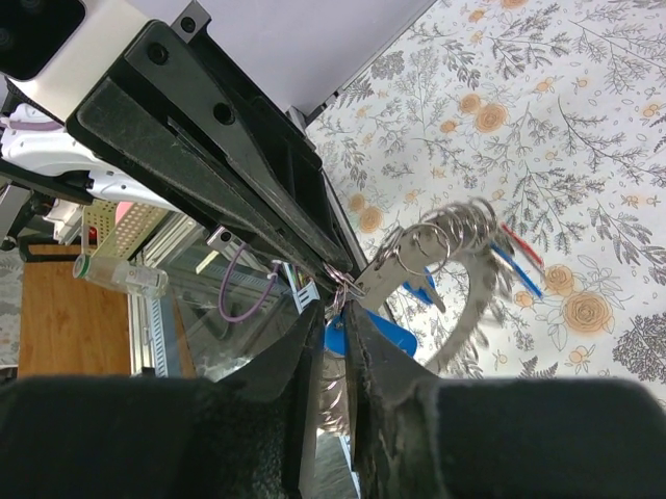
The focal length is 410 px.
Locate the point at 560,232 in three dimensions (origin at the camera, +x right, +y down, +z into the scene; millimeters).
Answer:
(232, -23, 419)

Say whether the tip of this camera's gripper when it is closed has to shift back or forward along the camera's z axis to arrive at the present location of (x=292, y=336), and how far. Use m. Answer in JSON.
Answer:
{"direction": "back", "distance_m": 0.045}

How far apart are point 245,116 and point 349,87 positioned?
1.812 feet

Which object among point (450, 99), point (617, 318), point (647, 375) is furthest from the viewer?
point (450, 99)

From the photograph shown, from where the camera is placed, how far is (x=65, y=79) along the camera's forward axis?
0.161 m

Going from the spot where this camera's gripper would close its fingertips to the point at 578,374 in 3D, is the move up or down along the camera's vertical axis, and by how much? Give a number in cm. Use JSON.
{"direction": "down", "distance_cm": 9.4}

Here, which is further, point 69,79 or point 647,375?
point 647,375

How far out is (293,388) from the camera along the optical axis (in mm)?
71

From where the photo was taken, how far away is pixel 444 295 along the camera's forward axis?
1.567 ft

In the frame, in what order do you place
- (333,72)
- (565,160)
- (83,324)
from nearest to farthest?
(565,160) → (333,72) → (83,324)

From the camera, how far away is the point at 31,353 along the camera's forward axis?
1.734 meters

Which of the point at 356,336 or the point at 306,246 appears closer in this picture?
the point at 356,336

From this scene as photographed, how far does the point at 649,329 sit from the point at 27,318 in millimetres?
2247

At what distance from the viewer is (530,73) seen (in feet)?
1.614

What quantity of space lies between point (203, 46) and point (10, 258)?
2476 mm

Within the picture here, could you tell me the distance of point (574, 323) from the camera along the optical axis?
38.8cm

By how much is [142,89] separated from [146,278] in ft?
2.417

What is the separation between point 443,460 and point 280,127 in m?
0.192

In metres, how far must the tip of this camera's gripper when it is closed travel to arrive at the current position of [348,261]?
0.021

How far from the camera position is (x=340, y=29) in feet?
2.246

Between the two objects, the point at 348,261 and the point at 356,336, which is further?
the point at 348,261

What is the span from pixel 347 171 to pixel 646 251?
15.68 inches

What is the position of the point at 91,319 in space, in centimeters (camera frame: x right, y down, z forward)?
(-122.2, 32.6, 200.8)

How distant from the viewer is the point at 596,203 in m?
0.406

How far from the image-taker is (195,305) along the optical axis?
0.800 metres

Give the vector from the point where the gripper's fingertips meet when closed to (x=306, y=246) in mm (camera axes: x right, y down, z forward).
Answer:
(-11, -21, 10)

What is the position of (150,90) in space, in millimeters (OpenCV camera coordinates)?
(-75, -66, 163)
